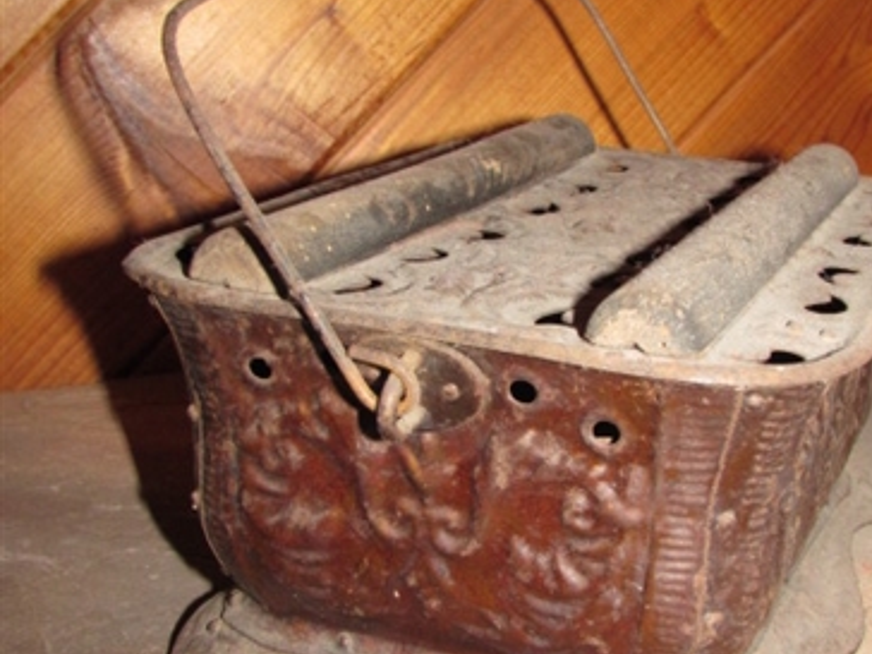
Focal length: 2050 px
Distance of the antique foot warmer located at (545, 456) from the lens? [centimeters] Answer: 66.2 cm
